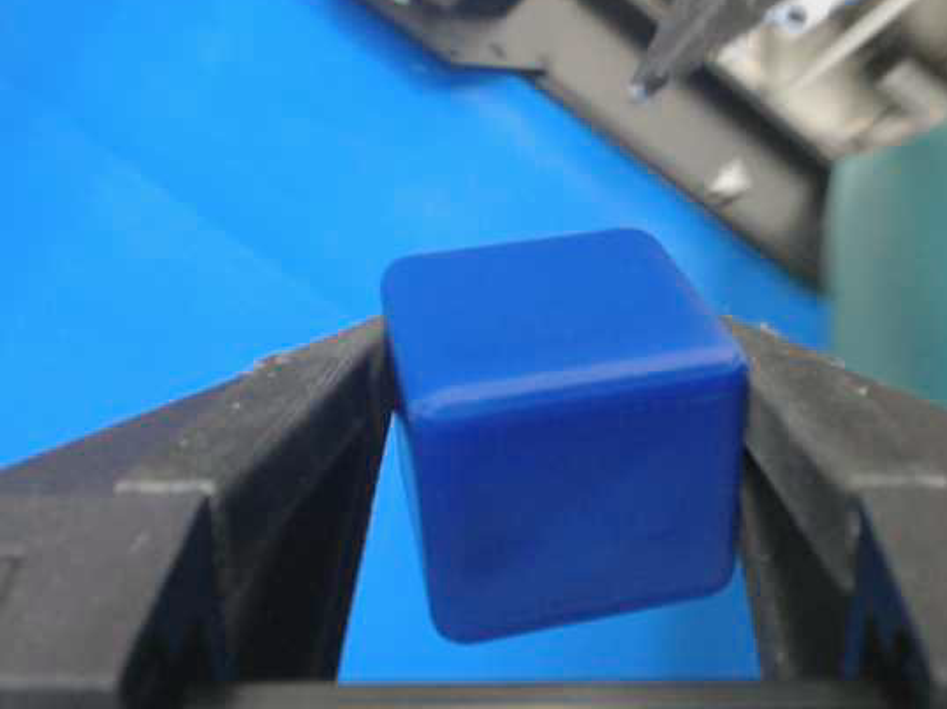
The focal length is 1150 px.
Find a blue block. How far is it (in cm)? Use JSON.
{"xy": [572, 382], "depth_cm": 12.9}
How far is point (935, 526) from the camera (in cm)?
8.6
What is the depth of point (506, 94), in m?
0.687
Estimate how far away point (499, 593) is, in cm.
13.9
